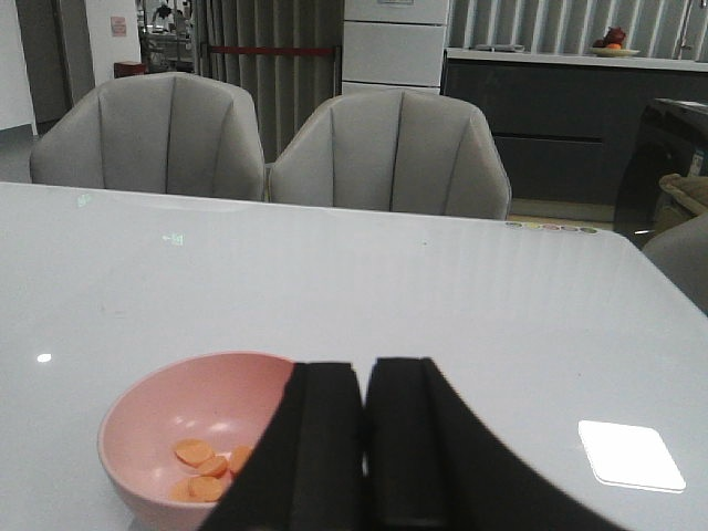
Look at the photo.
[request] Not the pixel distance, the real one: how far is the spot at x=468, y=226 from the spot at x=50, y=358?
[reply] About 58.7cm.
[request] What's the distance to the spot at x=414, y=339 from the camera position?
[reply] About 52.2cm.
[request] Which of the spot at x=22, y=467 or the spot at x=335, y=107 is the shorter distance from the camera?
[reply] The spot at x=22, y=467.
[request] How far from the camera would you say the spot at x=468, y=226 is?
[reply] About 83.7cm.
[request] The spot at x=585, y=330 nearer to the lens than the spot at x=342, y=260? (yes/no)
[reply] Yes.
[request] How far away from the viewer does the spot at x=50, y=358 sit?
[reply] About 46.6cm.
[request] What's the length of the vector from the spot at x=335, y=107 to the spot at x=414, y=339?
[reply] About 74.0cm.
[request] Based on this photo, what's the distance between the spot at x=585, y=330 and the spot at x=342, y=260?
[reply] About 29.1cm.
